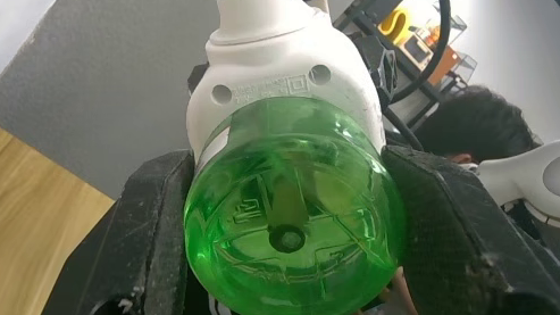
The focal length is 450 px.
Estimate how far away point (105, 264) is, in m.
0.062
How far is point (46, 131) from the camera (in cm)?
72.5
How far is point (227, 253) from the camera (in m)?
0.089
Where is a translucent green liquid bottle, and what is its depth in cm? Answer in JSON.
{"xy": [294, 213], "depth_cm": 8.6}
